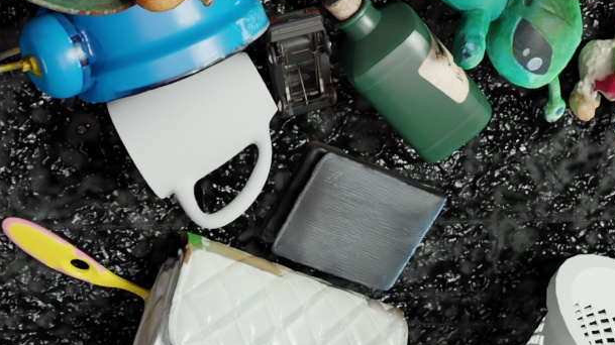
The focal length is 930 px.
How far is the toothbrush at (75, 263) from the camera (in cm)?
64.2
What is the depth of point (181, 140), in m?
0.547
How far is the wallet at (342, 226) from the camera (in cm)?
67.7
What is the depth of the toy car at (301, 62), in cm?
60.4
